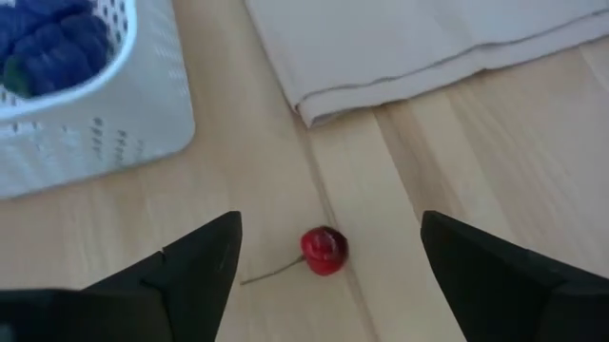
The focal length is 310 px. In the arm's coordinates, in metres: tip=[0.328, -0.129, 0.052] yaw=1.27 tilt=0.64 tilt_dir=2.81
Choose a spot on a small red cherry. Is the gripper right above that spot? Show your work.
Small red cherry: at (324, 249)
Where the gripper would land: (326, 238)
Gap right in the picture ≈ 0.000 m
Gap up in the picture ≈ -0.005 m
Picture right, in the arm's axes = (cos(yaw), sin(yaw)) = (cos(1.27), sin(1.27)) = (0.296, 0.955)
Picture up, in the arm's axes = (-sin(yaw), cos(yaw)) = (-0.955, 0.296)
Move = gap right × picture right + gap up × picture up = 0.000 × (0.296, 0.955) + (-0.005) × (-0.955, 0.296) = (0.005, -0.001) m
New position = tip + move = (0.328, -0.129) + (0.005, -0.001) = (0.333, -0.130) m
Distance to move = √(0.005² + (-0.001)²) = 0.005 m
Lined up (within 0.02 m)? 0.005 < 0.02, so yes
